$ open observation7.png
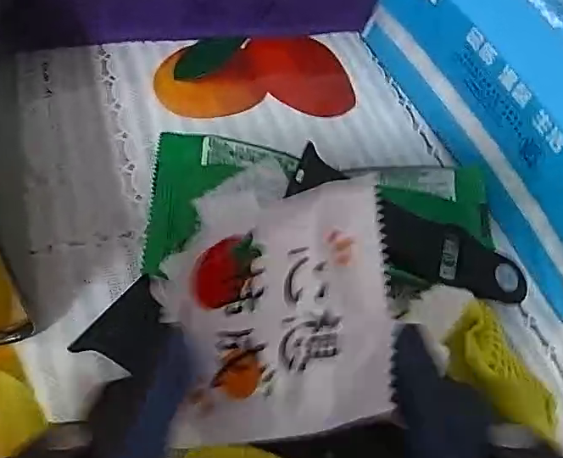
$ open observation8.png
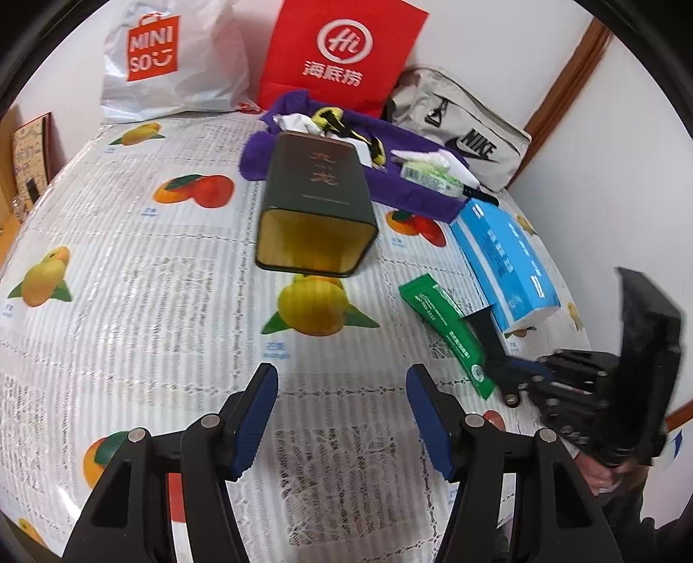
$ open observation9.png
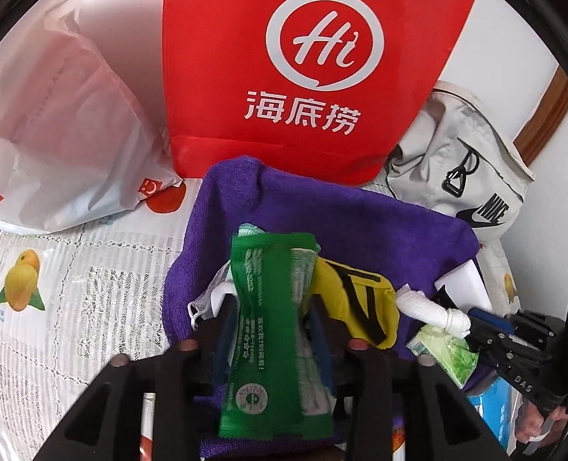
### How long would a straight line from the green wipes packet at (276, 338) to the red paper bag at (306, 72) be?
17.2 cm

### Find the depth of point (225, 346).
8.4 cm

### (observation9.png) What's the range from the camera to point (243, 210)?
19.9 cm

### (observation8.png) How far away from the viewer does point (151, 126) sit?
24.6 cm

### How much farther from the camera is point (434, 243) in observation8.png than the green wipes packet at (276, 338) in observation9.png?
19.2 cm

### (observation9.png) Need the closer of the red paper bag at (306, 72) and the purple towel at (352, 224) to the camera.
the red paper bag

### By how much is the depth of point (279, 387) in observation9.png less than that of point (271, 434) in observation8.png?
5.9 cm

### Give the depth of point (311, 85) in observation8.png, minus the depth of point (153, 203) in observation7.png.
17.8 cm

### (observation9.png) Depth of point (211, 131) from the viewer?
18.0 cm

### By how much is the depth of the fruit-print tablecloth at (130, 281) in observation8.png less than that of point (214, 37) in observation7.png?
5.9 cm

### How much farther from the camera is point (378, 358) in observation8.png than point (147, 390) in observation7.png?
9.9 cm

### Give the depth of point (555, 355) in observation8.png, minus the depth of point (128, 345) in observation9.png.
4.7 cm

